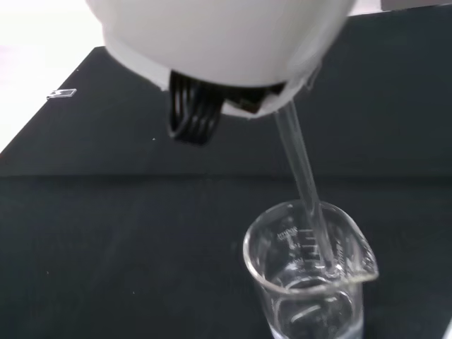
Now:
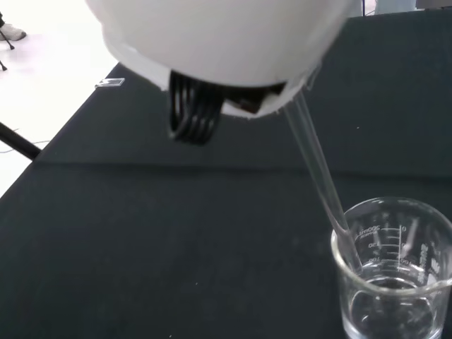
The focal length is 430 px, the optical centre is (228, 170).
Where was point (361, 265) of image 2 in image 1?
[284, 267]
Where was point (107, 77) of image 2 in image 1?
[60, 88]
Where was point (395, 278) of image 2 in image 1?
[317, 278]
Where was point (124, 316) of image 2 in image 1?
[62, 329]
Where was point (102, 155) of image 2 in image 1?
[49, 168]
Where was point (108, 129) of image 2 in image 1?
[57, 141]
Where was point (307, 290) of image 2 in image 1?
[241, 294]
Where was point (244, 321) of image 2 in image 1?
[178, 328]
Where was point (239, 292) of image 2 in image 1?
[176, 299]
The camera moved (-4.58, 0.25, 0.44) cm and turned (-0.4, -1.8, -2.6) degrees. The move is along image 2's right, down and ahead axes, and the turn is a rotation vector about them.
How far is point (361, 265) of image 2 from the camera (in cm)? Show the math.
Same point in image 1: (284, 267)
Lens distortion: small
With the camera's turn undone = (284, 267) rotated by (0.4, 1.8, 2.6) degrees = (293, 267)
Parallax in x = 293 − 361 = -68 px
Pixels from centre = 293 − 228 = 65 px
Depth = (focal length × move right − pixels from centre × move ahead) ÷ parallax = (430 × (-4.58) − 65 × 0.44) ÷ (-68) = (-1969.4 − 28.6) ÷ (-68) = -1998 ÷ (-68) = 29.4 cm
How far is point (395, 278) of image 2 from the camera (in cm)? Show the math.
Same point in image 1: (317, 278)
Lens distortion: small
With the camera's turn undone = (317, 278) rotated by (0.4, 1.8, 2.6) degrees = (326, 280)
Parallax in x = 326 − 395 = -69 px
Pixels from centre = 326 − 228 = 98 px
Depth = (focal length × move right − pixels from centre × move ahead) ÷ parallax = (430 × (-4.58) − 98 × 0.44) ÷ (-69) = (-1969.4 − 43.12) ÷ (-69) = -2012.52 ÷ (-69) = 29.2 cm
